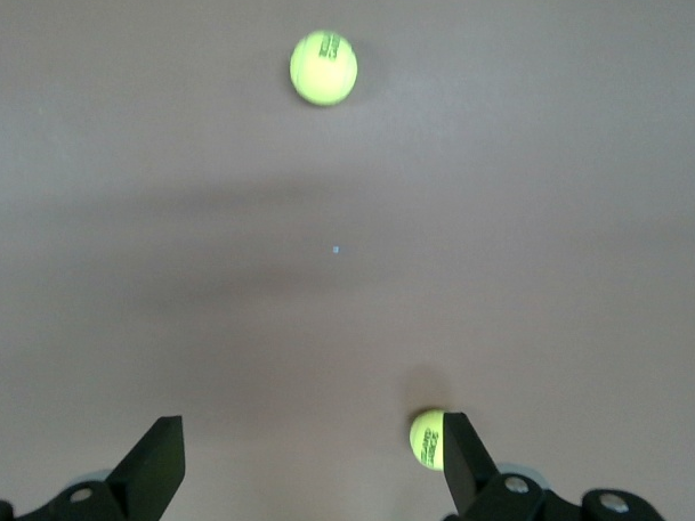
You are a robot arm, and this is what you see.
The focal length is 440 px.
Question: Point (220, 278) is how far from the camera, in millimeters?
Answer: 539

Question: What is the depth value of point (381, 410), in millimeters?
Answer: 591

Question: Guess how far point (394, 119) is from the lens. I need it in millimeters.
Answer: 497

